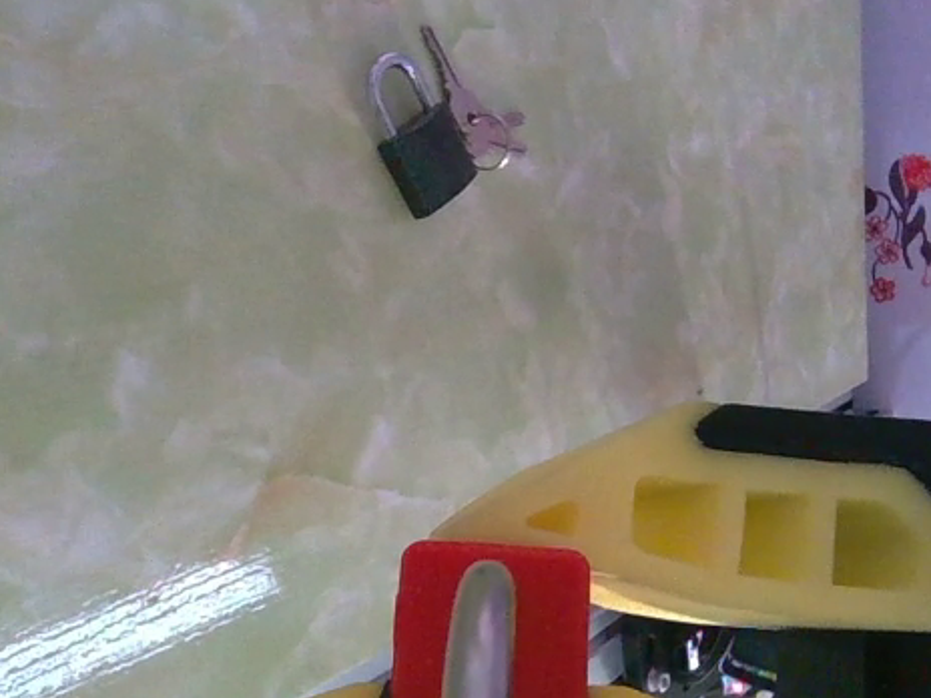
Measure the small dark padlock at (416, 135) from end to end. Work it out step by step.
Physical size ≈ 5.0 cm
Endpoints: (379, 60), (448, 198)
Size in pixels = √((448 − 379)² + (198 − 60)²) = 154 px
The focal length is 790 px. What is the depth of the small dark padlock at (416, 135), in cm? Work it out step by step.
Distance from the camera = focal length × physical size ÷ size in pixels = 790 × 5.0 ÷ 154 = 25.6 cm
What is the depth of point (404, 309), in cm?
28.0
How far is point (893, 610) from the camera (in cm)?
9.2
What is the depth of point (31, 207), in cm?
19.2
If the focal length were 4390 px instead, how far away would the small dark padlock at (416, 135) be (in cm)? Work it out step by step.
Distance from the camera = focal length × physical size ÷ size in pixels = 4390 × 5.0 ÷ 154 = 142.5 cm
